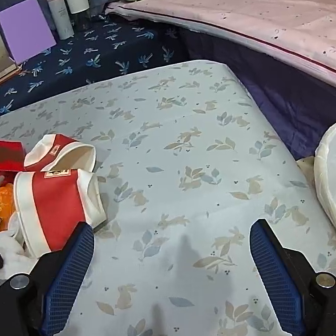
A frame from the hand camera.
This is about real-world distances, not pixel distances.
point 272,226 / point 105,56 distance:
64 cm
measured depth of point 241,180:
28 cm
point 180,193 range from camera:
29 cm
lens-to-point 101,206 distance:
26 cm
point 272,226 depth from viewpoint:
24 cm
